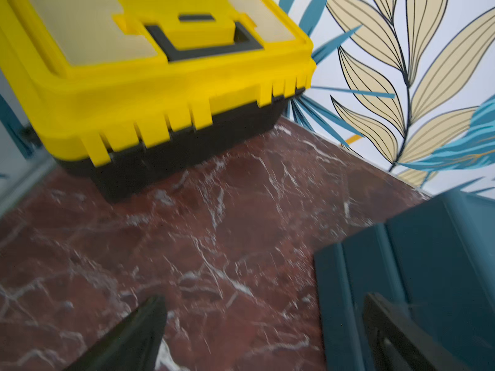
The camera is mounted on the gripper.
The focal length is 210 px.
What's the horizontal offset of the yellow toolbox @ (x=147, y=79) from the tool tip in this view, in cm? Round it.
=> It's 10 cm to the left.
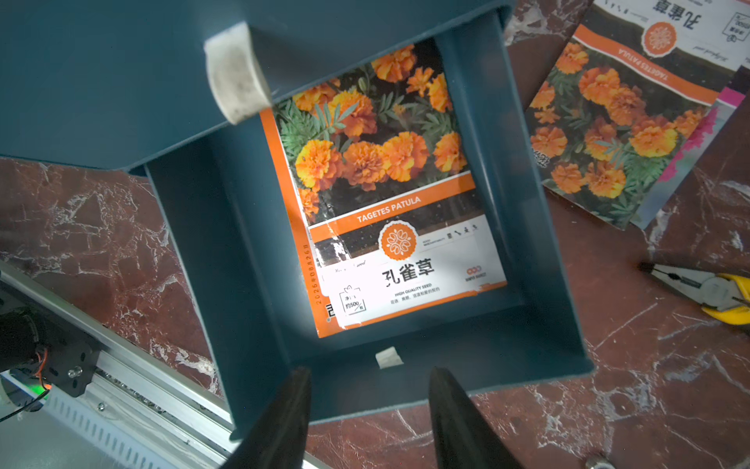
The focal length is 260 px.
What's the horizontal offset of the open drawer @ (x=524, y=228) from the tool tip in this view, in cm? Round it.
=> It's 8 cm to the right.
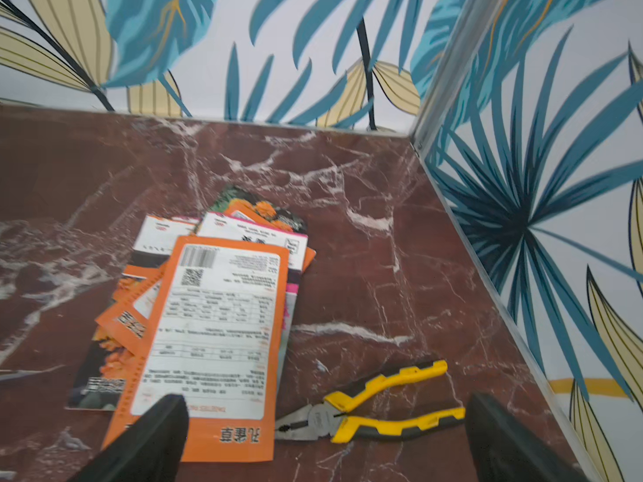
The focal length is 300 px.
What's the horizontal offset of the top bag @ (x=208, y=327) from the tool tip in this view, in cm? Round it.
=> It's 10 cm to the left.
